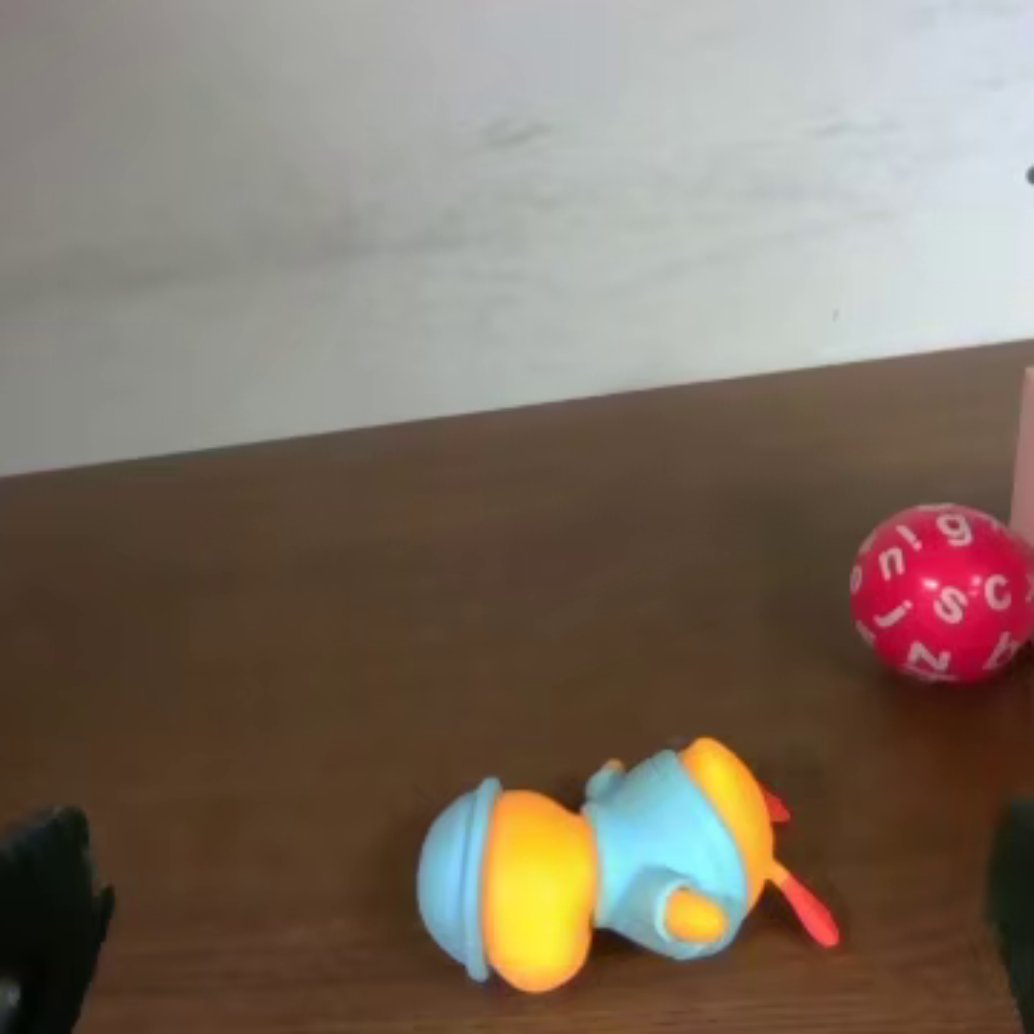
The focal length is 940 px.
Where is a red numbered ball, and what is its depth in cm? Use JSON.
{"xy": [943, 573], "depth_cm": 31.8}
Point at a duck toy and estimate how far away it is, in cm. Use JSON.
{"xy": [650, 865], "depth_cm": 24.9}
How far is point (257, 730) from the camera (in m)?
0.384
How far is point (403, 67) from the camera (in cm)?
54.3
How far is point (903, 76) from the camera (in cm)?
53.3
